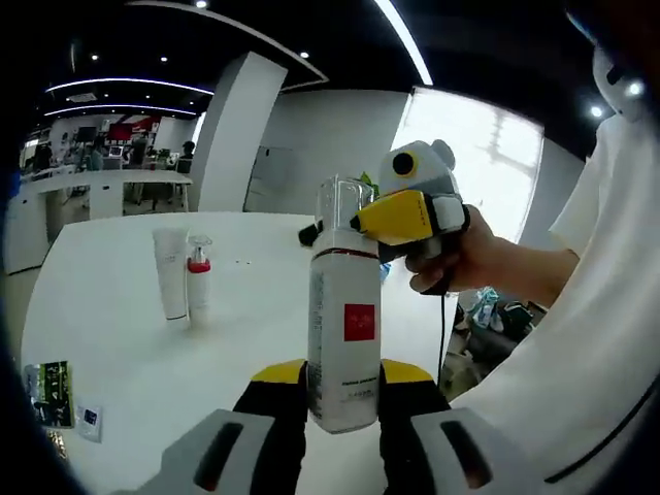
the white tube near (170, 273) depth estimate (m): 0.255
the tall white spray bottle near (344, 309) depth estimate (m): 0.096
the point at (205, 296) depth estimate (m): 0.316
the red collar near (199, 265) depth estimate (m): 0.290
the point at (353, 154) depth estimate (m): 2.520
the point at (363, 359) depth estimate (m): 0.094
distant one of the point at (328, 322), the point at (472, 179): point at (472, 179)
